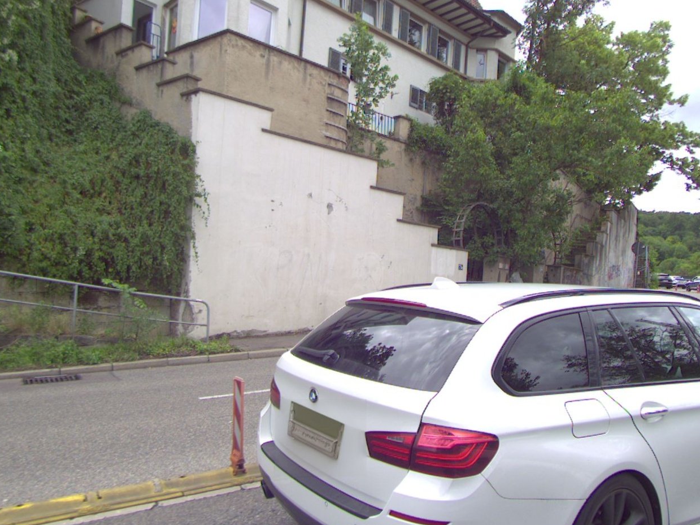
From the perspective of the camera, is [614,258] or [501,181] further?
[614,258]

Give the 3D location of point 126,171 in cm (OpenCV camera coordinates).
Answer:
(-489, -191, 1204)

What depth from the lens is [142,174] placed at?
470 inches

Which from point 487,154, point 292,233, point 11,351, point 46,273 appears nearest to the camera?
point 11,351

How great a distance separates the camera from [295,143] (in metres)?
13.5

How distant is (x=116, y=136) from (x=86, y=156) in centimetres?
96

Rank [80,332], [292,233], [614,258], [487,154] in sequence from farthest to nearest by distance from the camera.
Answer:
[614,258]
[487,154]
[292,233]
[80,332]

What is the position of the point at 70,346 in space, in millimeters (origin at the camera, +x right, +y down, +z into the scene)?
(-4787, 1375, 9368)

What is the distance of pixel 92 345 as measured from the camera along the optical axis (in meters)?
9.60

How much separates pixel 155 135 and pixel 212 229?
7.54ft

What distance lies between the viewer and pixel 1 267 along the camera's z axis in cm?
920

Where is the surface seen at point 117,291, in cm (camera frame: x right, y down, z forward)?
(-482, 58, 1138)

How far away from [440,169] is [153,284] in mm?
13394

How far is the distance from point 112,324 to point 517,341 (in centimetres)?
1052

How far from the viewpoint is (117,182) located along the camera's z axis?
11938mm

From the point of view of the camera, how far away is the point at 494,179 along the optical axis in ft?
63.3

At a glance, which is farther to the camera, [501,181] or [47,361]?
[501,181]

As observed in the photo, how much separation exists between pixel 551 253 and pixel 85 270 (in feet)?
59.0

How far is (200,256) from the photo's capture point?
11925 millimetres

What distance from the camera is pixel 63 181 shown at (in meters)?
11.3

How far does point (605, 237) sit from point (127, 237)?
23.9 m

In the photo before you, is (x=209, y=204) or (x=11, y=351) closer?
(x=11, y=351)

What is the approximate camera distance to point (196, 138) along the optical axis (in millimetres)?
11803
